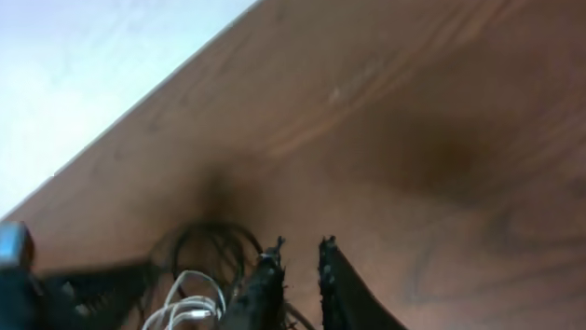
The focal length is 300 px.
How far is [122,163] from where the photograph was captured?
0.613m

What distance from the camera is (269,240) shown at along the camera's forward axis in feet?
1.255

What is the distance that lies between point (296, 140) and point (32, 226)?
712 millimetres

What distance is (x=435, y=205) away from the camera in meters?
0.305

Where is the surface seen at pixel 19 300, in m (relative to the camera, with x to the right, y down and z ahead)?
(-0.177, 0.088, 0.193)

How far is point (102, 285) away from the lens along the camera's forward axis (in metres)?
0.235

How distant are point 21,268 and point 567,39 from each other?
0.526 meters

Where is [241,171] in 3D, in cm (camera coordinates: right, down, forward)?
(-7.6, 1.0, 44.7)

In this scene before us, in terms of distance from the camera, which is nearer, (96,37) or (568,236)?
(568,236)

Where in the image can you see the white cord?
[184, 309]

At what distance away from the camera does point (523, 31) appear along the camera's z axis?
324mm

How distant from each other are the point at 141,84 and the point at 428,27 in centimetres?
56.1

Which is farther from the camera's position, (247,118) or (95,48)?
(95,48)

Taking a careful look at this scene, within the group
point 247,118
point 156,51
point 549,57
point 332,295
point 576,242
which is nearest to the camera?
point 332,295

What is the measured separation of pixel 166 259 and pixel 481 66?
489 mm

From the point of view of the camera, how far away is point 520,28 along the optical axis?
1.072ft

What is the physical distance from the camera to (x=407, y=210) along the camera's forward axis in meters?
0.315

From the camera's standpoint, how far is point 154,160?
56.2 cm
